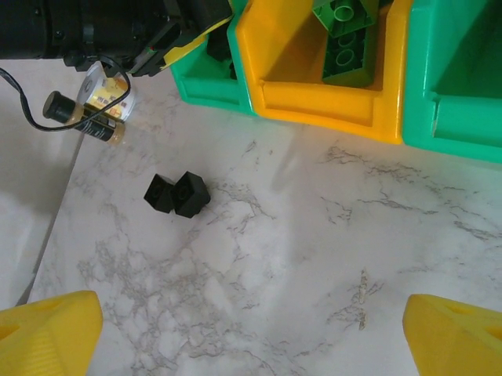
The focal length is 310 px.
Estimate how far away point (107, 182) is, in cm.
47.3
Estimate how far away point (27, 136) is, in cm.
59.2
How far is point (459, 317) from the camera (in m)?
0.07
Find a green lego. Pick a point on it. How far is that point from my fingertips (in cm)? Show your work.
Where the fingertips would meet: pixel (252, 309), depth ≈ 9.3 cm
Green lego: pixel (342, 16), depth ≈ 20.7 cm
Forward = object depth − fingertip depth = 20.7 − 9.3 = 11.4 cm
Right of the fingertips ≈ 6.1 cm
Down from the fingertips ≈ -15.4 cm
Total distance = √(forward² + right² + down²) = √(11.4² + 6.1² + (-15.4)²) = 20.1 cm
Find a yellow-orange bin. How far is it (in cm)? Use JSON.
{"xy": [281, 37], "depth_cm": 23.9}
